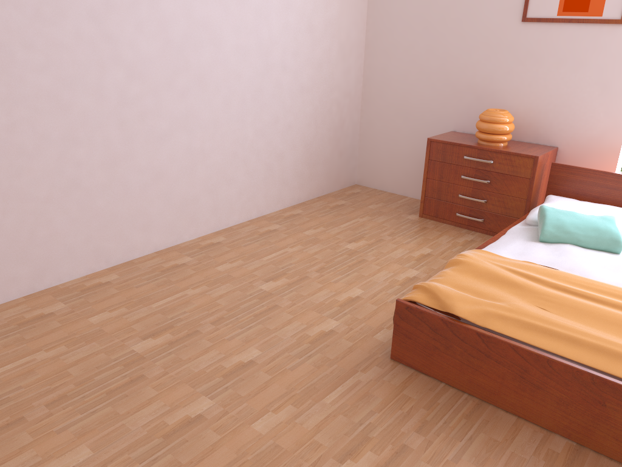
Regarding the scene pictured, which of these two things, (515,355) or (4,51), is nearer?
(515,355)

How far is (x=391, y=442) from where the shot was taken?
192cm

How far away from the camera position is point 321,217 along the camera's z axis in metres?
4.13

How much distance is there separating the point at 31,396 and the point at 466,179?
9.91ft

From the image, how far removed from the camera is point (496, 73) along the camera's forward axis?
3.96 metres

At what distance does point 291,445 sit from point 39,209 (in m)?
1.82

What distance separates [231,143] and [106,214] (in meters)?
1.00

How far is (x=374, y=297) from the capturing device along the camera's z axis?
9.66 ft

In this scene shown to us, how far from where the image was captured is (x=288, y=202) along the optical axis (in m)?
4.32

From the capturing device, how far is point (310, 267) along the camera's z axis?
10.7 ft

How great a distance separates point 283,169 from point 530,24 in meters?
2.02

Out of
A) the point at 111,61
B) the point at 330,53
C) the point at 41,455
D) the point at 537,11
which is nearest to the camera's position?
the point at 41,455

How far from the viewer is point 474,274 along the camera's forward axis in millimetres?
2482

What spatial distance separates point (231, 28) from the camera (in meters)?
3.44

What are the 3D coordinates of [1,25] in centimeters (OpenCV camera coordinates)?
(-139, -94, 243)

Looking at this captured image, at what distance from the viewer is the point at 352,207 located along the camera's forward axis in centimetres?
438

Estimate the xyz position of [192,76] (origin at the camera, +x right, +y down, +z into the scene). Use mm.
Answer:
(-724, -963, 3303)

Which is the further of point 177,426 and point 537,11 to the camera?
point 537,11

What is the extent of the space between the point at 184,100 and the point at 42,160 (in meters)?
0.94

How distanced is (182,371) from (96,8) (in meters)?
1.87

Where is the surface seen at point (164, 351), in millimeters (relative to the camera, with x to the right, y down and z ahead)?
(-654, 524, 2401)

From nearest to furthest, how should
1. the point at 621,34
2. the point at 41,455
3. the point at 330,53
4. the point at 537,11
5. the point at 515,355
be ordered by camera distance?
the point at 41,455 < the point at 515,355 < the point at 621,34 < the point at 537,11 < the point at 330,53

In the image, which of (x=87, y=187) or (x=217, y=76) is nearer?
(x=87, y=187)
